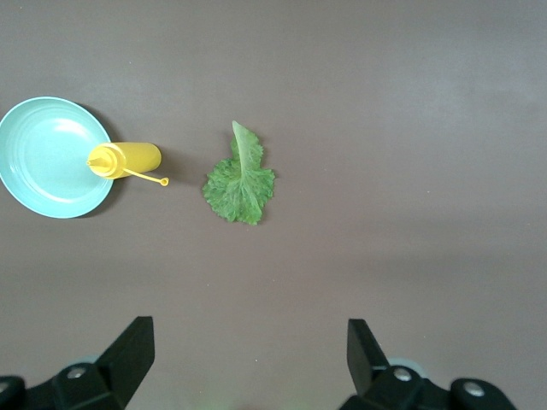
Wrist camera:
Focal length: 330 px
What's the camera's distance to the green lettuce leaf seen at (242, 179)?
1: 55 centimetres
2: 230 centimetres
3: 113 centimetres
1
What's the camera's distance to pixel (117, 333)?
1: 63 centimetres
2: 31 centimetres
1
What's the camera's distance to the yellow mustard bottle seen at (128, 157)?
1: 43 centimetres
2: 65 centimetres
1
What's the camera's distance to the mint-green plate seen at (52, 157)?
1: 32 centimetres
2: 171 centimetres
3: 98 centimetres
4: 56 centimetres
4
What's the camera's distance to pixel (133, 250)?
1: 96 centimetres
2: 60 centimetres
2
What's the camera's distance to pixel (338, 360)?
1: 40 centimetres
2: 161 centimetres
3: 101 centimetres
4: 64 centimetres
4
What is the distance between the camera and pixel (212, 200)?
1: 57 centimetres
2: 259 centimetres
3: 122 centimetres
4: 550 centimetres
1
